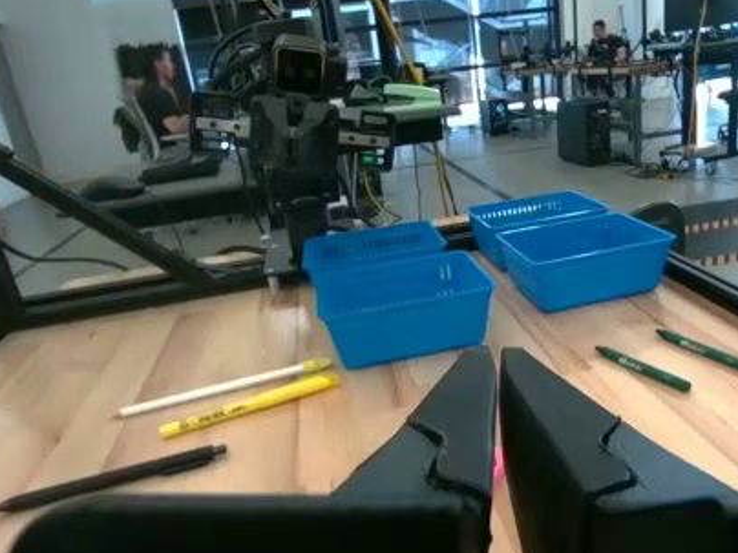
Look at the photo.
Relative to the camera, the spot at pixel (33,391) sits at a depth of 585 millimetres.
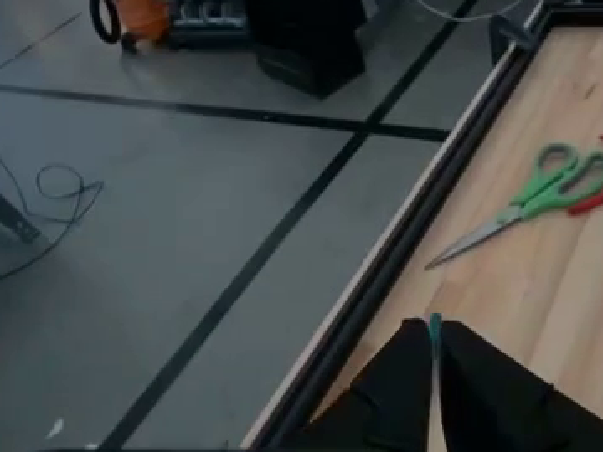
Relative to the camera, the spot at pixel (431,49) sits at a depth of 2464 millimetres.
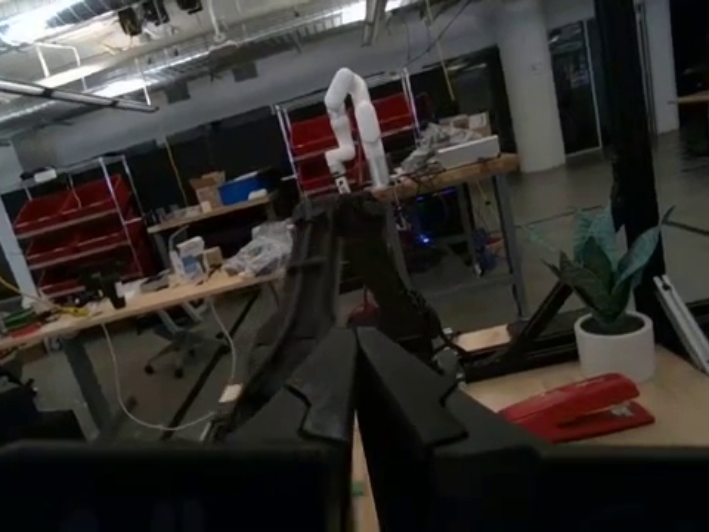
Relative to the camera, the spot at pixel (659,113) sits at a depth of 5312 millimetres.
